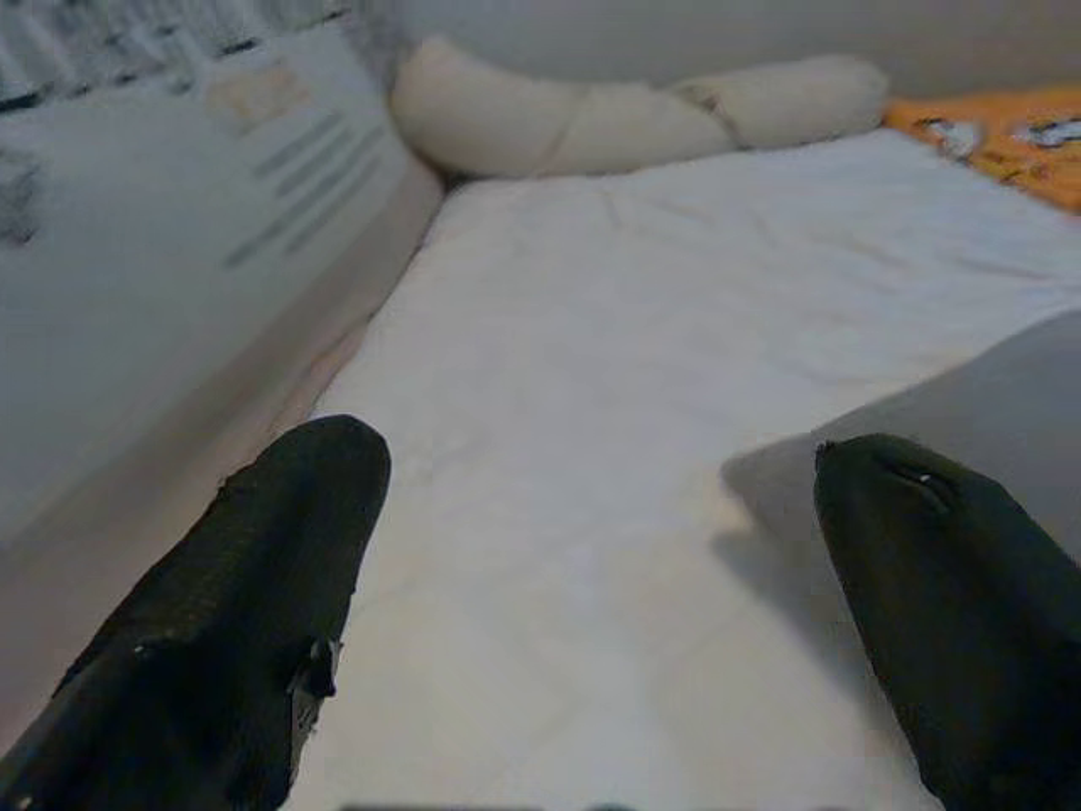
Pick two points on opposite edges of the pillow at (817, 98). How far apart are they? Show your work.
True span: about 26.0 cm
Edge pixels: (716, 115), (886, 88)
Span in pixels = sqrt((886 - 716)^2 + (115 - 88)^2) = 172 px
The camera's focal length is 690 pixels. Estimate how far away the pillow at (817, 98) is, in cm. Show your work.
Distance from the camera = focal length * true span / span in pixels = 690 * 26.0 / 172 = 104.3 cm
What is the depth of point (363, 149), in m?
0.767
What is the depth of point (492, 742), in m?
0.313
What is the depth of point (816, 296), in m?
0.646
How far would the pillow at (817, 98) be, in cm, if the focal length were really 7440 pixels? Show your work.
Distance from the camera = focal length * true span / span in pixels = 7440 * 26.0 / 172 = 1124.7 cm
